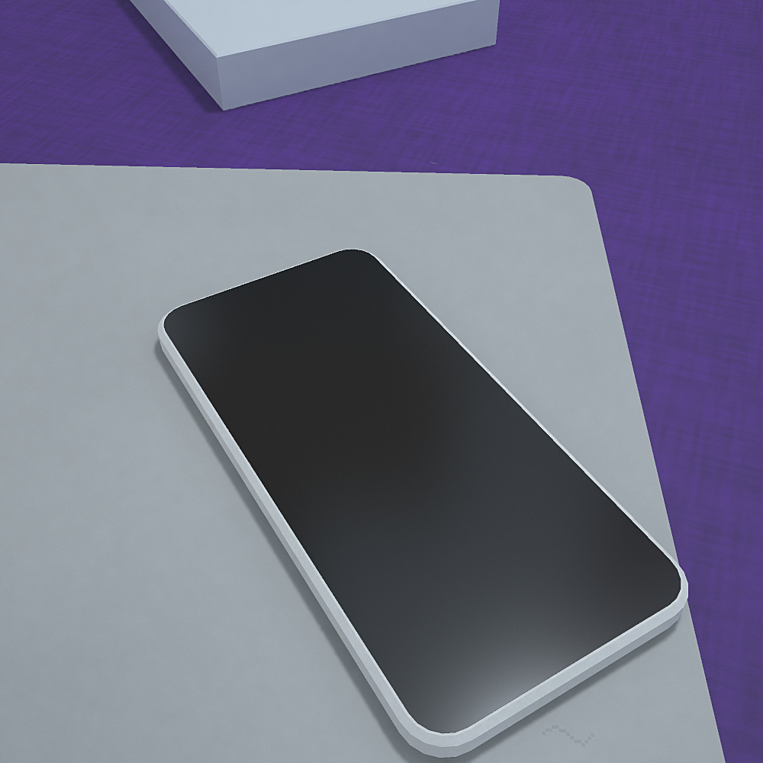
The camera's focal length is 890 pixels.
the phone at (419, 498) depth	21.3 centimeters
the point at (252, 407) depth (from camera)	23.5 centimeters
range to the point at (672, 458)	23.4 centimeters
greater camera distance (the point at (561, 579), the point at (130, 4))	The point at (130, 4)
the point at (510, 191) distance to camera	32.4 centimeters
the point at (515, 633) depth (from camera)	18.8 centimeters
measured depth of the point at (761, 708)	18.5 centimeters
